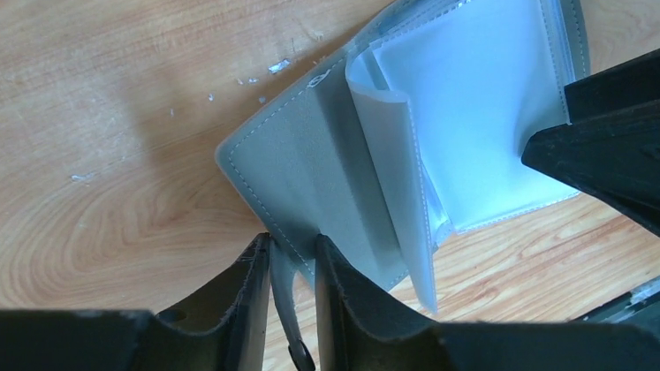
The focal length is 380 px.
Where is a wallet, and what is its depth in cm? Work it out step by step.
Pixel: (436, 170)
Edges: (286, 259), (582, 20)
Span in the image = sqrt((582 - 286)^2 + (259 - 20)^2) = 380 px
Actual span: about 16.3 cm
Distance from the camera = focal length * actual span / span in the image = 380 * 16.3 / 380 = 16.3 cm
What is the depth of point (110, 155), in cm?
13.2
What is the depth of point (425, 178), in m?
0.155
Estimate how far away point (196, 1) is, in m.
0.122
